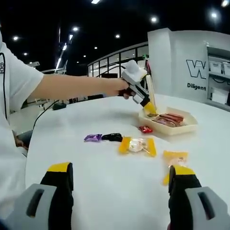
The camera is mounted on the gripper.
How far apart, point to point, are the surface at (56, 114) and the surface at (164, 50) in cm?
276.4 centimeters.
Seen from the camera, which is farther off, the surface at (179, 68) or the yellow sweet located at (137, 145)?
The surface at (179, 68).
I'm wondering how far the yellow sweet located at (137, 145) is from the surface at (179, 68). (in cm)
276.5 centimeters.
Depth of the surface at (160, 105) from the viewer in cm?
57.0 centimeters.
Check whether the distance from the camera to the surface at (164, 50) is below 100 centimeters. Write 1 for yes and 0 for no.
0
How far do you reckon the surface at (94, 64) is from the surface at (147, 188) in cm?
556.8 centimeters.
